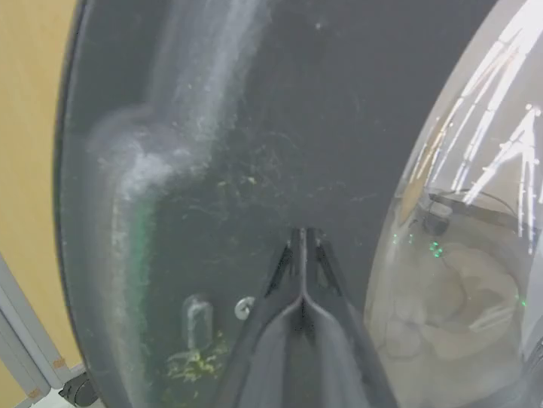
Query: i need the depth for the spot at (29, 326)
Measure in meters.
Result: 0.706m
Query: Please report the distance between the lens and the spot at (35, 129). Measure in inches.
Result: 24.6in
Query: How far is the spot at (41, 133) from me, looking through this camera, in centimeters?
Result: 63.2cm
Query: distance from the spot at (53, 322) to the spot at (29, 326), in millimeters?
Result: 39mm
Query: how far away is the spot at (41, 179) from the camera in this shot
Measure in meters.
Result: 0.650m
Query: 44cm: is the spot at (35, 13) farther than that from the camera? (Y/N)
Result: Y
